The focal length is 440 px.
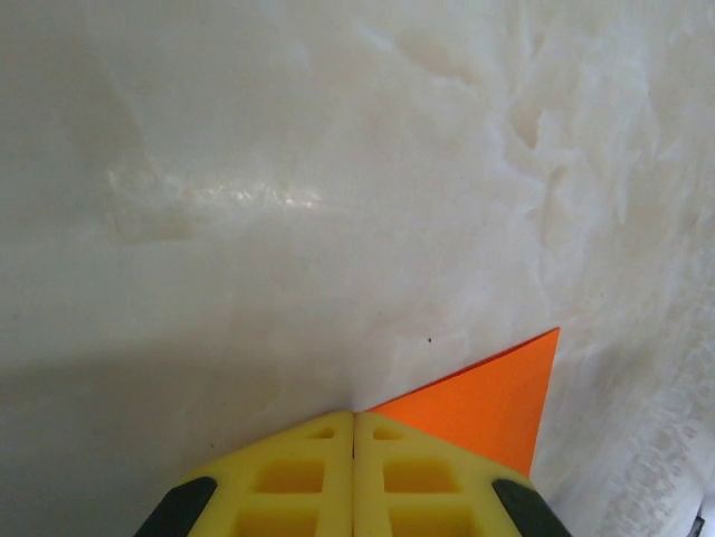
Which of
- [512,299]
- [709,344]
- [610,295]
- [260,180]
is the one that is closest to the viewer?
[260,180]

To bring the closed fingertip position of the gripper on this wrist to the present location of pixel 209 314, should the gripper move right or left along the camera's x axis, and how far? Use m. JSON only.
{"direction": "left", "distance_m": 0.023}

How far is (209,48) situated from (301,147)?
0.019 m

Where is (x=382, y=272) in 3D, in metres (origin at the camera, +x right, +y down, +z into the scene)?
(0.006, 0.000, 0.088)

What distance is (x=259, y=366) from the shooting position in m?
0.076

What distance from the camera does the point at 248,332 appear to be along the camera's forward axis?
73 millimetres

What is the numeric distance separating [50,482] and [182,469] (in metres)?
0.019

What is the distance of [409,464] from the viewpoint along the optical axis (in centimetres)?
7.2

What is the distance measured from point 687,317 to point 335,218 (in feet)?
0.844

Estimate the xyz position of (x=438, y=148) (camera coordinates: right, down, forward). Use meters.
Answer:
(0.018, -0.025, 0.088)

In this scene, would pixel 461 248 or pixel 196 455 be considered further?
pixel 461 248

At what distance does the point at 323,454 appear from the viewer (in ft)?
0.236

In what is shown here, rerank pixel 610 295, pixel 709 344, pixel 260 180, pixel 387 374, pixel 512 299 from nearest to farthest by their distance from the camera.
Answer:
1. pixel 260 180
2. pixel 387 374
3. pixel 512 299
4. pixel 610 295
5. pixel 709 344

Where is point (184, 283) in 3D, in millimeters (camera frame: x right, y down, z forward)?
(-24, 2, 64)

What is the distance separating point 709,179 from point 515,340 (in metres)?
0.151

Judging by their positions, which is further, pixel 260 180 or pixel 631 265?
pixel 631 265

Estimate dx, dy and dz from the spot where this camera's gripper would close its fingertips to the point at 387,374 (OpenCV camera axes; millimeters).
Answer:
(7, -12, 4)

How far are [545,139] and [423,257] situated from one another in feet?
0.158

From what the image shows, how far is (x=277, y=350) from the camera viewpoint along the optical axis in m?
0.078

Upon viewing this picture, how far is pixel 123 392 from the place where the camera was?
2.48 inches

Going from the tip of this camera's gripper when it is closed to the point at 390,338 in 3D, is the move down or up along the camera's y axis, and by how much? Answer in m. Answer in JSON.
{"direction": "up", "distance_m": 0.020}

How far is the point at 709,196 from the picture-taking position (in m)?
0.208

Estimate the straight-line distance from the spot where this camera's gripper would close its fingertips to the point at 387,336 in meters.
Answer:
0.022

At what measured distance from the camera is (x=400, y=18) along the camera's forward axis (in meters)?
0.074

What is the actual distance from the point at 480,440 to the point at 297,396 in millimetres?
75

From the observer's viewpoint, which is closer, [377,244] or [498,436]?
[377,244]

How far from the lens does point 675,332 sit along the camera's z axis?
0.237 meters
